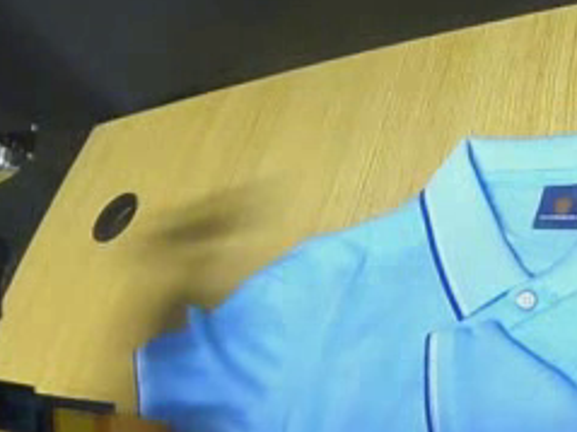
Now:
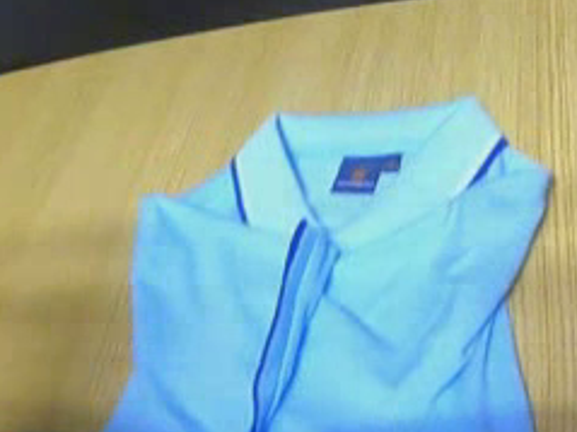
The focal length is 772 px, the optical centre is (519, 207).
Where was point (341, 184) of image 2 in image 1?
[544, 218]
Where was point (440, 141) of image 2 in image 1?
out of view
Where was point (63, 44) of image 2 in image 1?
[235, 69]
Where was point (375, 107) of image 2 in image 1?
[576, 126]
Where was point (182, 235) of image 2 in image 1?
[370, 282]
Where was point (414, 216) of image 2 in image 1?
out of view
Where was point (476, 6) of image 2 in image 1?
out of view
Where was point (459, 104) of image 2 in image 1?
out of view
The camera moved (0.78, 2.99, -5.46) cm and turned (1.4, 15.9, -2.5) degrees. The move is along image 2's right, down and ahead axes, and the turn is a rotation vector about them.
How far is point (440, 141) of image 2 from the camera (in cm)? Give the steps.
In image 1: out of view, so can't triangulate
Estimated depth ~ 46.4 cm
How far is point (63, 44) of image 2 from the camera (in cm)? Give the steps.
In image 1: (235, 69)
Lens distortion: too large to triangulate
Estimated depth ~ 57.4 cm
